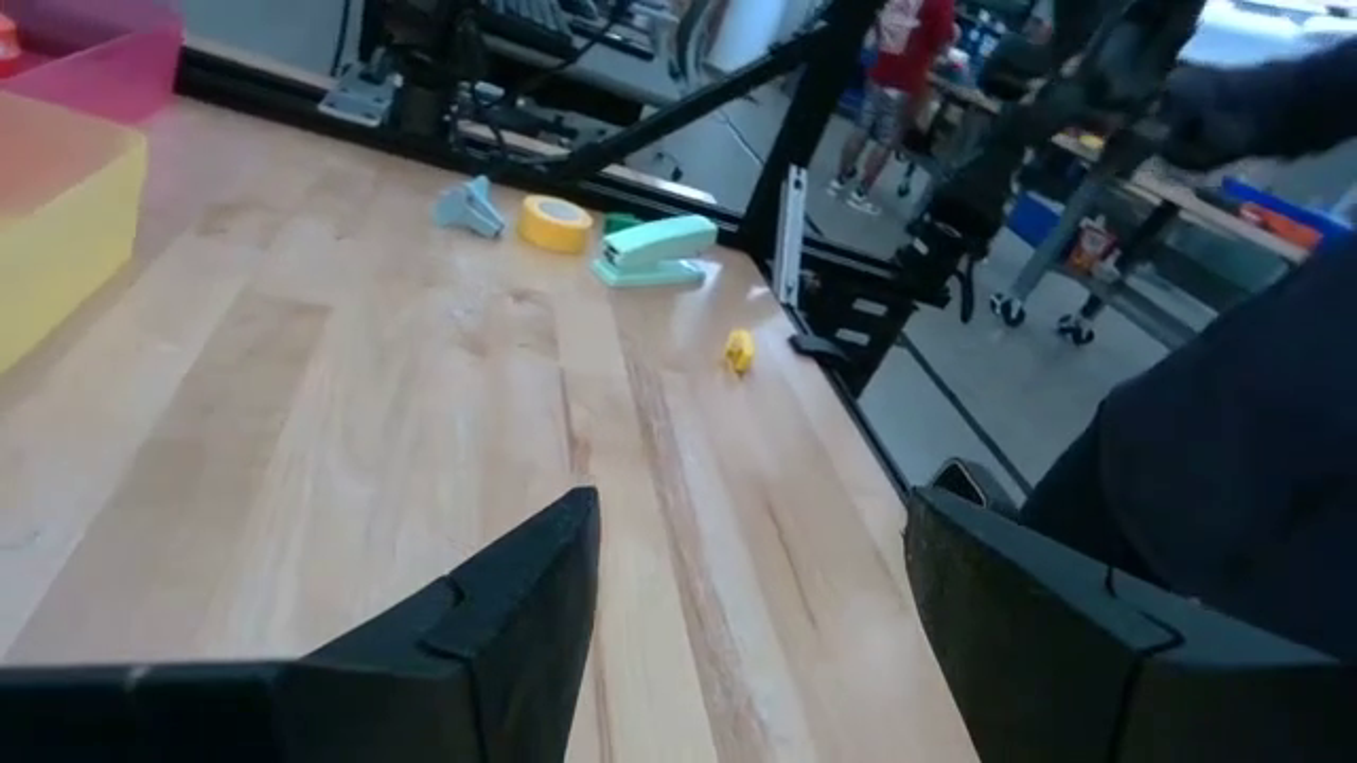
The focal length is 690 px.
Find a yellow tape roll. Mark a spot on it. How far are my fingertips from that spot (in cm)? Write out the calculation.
Where the fingertips would meet: pixel (748, 509), depth: about 11.0 cm
Yellow tape roll: pixel (554, 221), depth: about 58.1 cm
Ahead = object depth - fingertip depth = 58.1 - 11.0 = 47.1 cm
Right of the fingertips: about -12.0 cm
Down from the fingertips: about -16.1 cm
Distance = sqrt(ahead^2 + right^2 + down^2) = sqrt(47.1^2 + (-12.0)^2 + (-16.1)^2) = 51.2 cm
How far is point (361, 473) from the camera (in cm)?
31.6
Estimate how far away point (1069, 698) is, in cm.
6.7
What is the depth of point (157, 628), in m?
0.23
